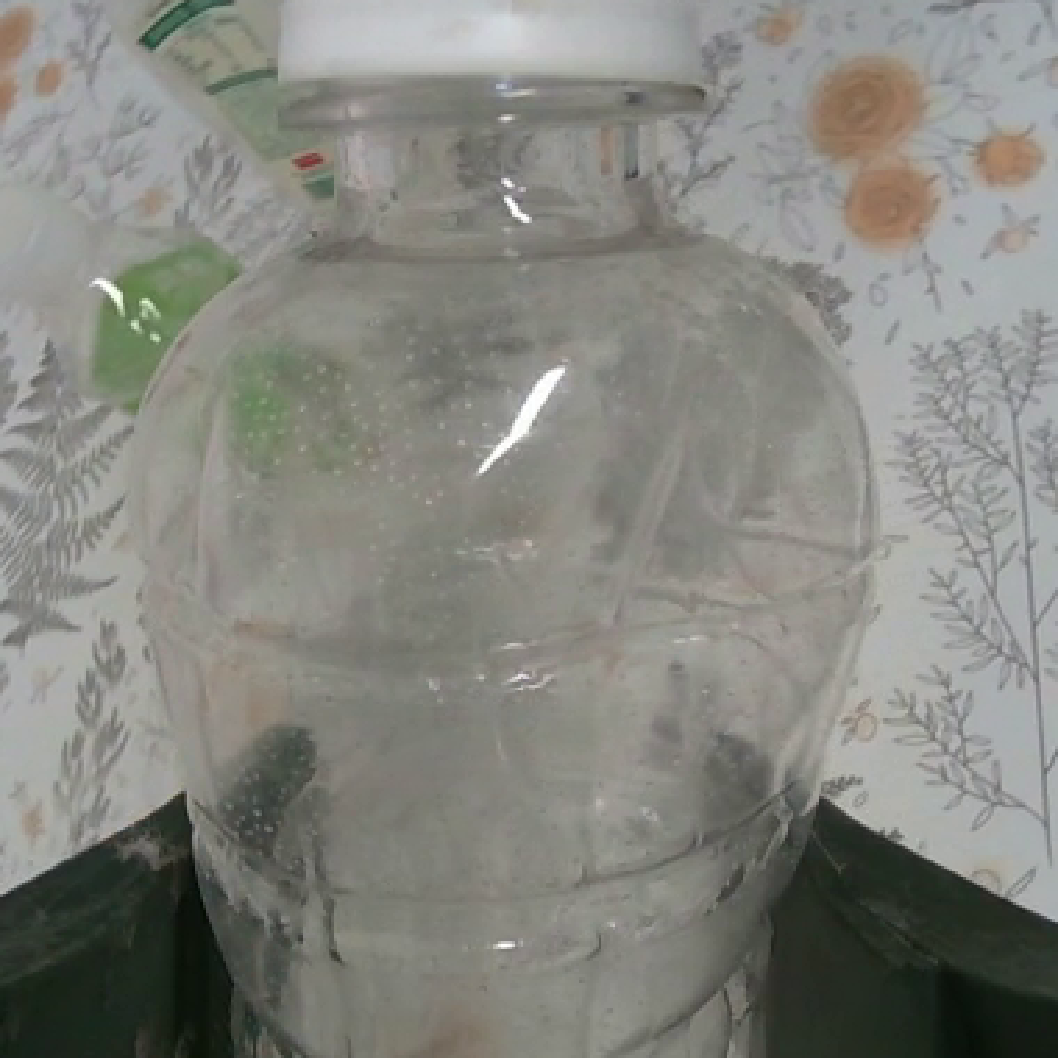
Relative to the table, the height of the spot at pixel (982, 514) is 0.0 centimeters.
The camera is 35.0 centimeters above the table.
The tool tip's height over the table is 21.4 centimeters.
